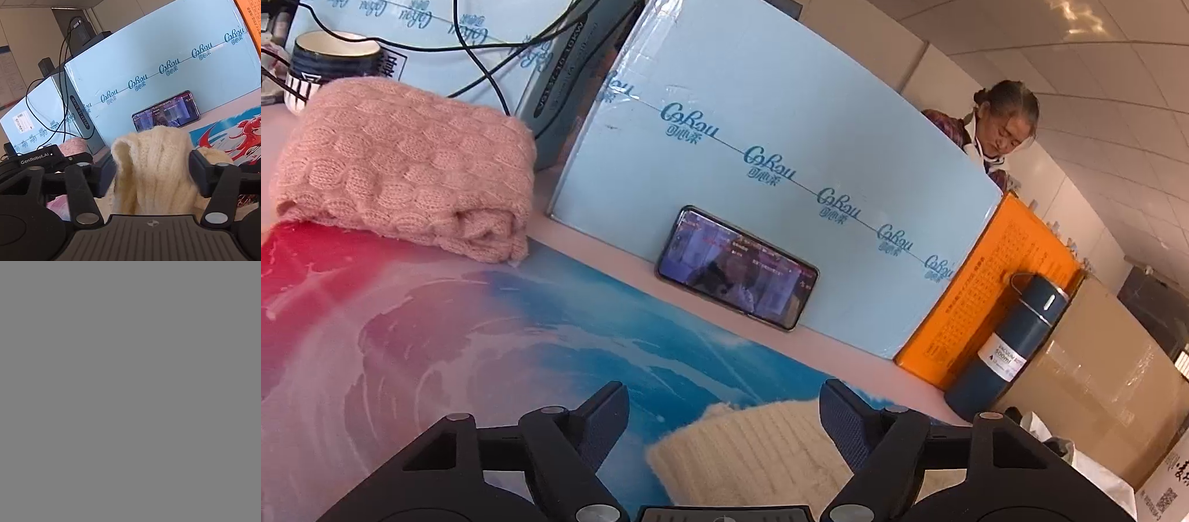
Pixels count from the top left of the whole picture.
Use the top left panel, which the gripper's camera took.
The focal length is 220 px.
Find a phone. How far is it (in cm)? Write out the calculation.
Pixel: (166, 111)
Edge pixels: (135, 129), (195, 103)
Size in the image = sqrt((195 - 135)^2 + (129 - 103)^2) = 65 px
Physical size ≈ 16.5 cm
Distance from the camera = focal length * physical size / size in the image = 220 * 16.5 / 65 = 55.8 cm
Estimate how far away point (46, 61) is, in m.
0.75
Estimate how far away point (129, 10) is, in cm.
416.1
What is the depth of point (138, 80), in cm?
54.3
